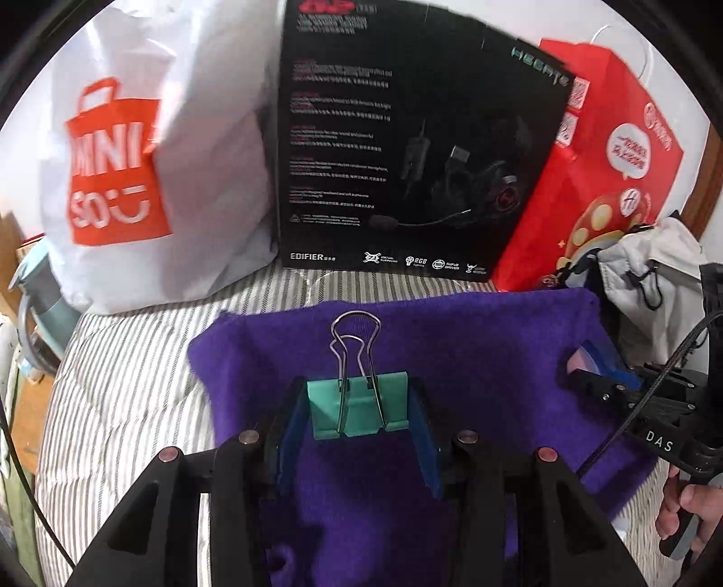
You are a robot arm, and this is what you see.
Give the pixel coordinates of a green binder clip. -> (357,409)
